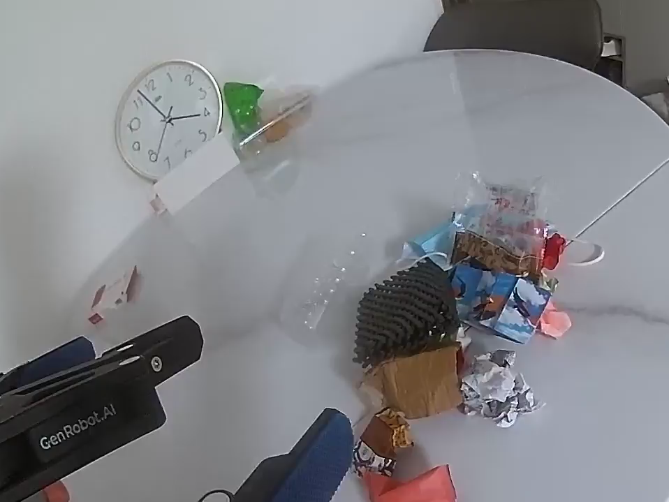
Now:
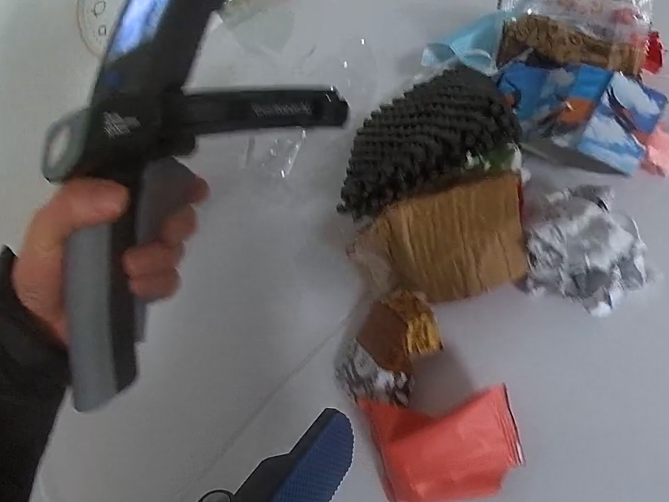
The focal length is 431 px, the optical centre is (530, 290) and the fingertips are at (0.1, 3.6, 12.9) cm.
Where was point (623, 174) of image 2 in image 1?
[521, 343]
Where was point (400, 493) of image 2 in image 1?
out of view
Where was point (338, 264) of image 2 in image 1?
[349, 391]
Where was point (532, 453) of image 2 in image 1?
out of view
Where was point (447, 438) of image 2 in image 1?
[414, 493]
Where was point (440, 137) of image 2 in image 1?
[412, 322]
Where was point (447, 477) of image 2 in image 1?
out of view
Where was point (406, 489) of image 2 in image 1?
out of view
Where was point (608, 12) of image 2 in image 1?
[524, 225]
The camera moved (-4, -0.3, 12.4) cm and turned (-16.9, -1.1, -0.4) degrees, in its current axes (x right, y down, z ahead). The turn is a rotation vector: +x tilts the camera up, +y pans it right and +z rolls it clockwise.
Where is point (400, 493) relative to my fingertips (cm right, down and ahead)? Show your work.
In image 1: out of view, so can't triangulate
Depth by eye ≈ 16.0 cm
Right of the camera ≈ -5.4 cm
Down from the camera ≈ 8.5 cm
Offset = (right, down, depth) - fingertips = (-5.4, 8.5, 16.0) - (0.1, 3.6, 12.9) = (-5.5, 4.9, 3.1) cm
Would the fingertips close on that exact spot? no
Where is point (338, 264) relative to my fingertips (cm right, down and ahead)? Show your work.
In image 1: (349, 391)
Lens distortion: too large to triangulate
Depth by eye ≈ 20.9 cm
Right of the camera ≈ -10.0 cm
Down from the camera ≈ -1.4 cm
Offset = (right, down, depth) - fingertips = (-10.0, -1.4, 20.9) - (0.1, 3.6, 12.9) = (-10.1, -5.0, 8.0) cm
Would the fingertips close on that exact spot? no
